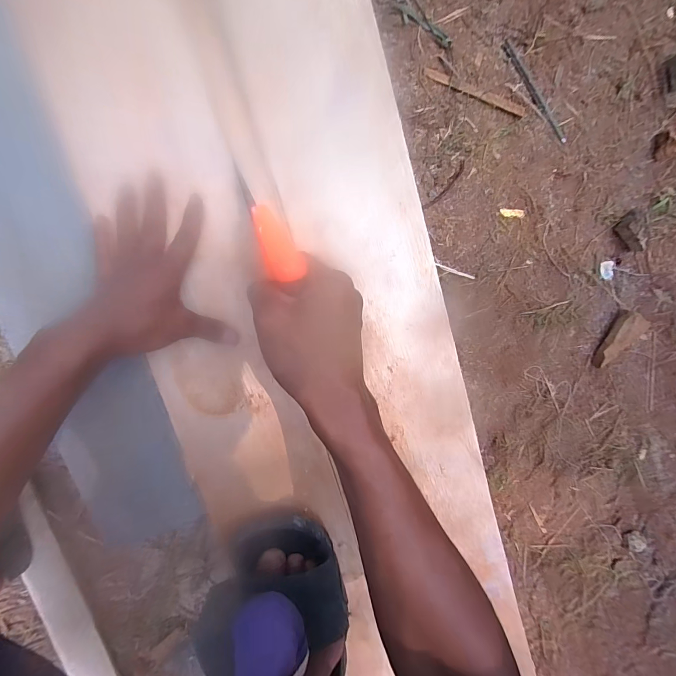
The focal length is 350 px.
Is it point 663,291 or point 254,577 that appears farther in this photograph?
point 663,291

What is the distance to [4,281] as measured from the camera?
1.159 ft

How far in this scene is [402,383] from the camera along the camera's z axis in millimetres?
400

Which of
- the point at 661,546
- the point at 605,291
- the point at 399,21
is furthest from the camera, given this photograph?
the point at 661,546

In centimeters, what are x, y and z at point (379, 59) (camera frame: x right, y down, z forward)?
(4.3, -28.6, 35.6)

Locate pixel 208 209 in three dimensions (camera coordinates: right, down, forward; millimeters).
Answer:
(-132, -130, 353)

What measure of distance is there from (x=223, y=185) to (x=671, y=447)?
980 millimetres

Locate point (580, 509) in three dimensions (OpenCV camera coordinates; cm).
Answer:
(50.3, 35.5, 71.8)

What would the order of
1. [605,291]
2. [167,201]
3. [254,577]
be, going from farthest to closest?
[605,291], [254,577], [167,201]

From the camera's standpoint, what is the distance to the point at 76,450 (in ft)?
1.23

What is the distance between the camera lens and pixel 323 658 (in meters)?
0.39

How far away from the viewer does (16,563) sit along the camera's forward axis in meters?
0.55

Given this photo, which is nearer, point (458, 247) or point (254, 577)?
point (254, 577)

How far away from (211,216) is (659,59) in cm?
86.7

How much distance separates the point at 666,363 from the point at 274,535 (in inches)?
32.39

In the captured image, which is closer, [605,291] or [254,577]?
[254,577]

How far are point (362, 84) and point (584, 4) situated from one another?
57.5 cm

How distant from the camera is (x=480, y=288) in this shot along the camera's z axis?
630 mm

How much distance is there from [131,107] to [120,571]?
703 mm

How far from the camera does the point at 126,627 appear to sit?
610mm

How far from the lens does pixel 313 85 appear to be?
0.35 meters

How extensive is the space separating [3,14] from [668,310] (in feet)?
3.51

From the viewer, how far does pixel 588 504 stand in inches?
28.36
